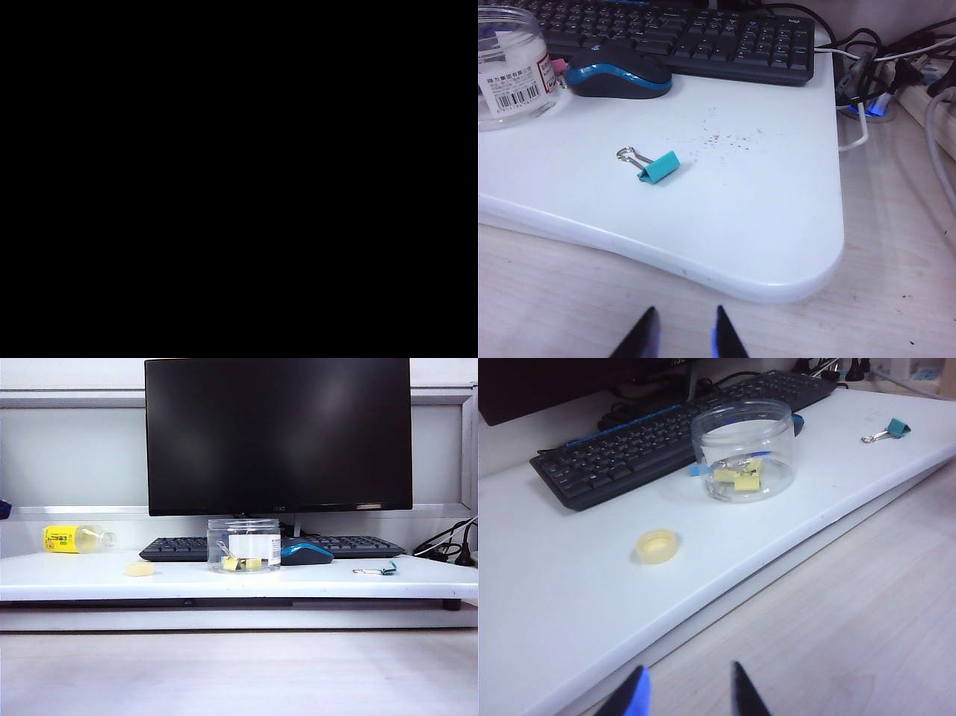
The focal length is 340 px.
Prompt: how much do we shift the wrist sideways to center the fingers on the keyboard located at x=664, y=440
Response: 6.9 centimetres to the left

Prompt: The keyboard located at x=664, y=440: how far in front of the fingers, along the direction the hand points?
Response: approx. 37.4 centimetres

